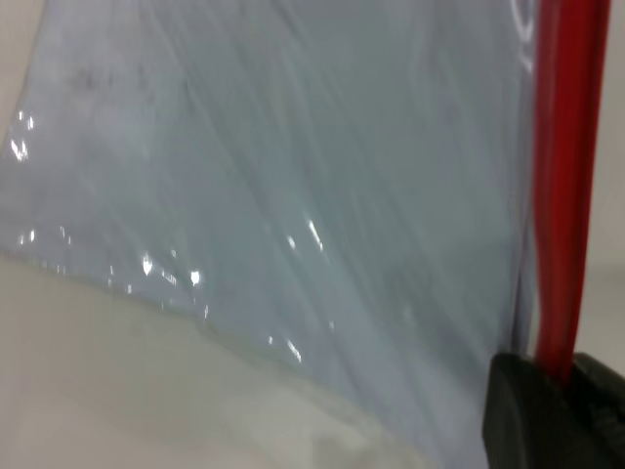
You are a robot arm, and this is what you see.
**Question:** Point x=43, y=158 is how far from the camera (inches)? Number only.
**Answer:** 9

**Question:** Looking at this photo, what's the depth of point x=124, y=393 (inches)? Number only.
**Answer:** 8

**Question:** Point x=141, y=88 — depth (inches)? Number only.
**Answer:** 9

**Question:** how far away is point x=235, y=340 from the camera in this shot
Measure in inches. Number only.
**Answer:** 8

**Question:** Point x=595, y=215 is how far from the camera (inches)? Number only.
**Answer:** 8

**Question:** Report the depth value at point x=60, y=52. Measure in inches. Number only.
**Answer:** 9

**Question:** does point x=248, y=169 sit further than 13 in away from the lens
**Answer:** No.

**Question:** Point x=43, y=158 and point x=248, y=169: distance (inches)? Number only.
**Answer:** 3

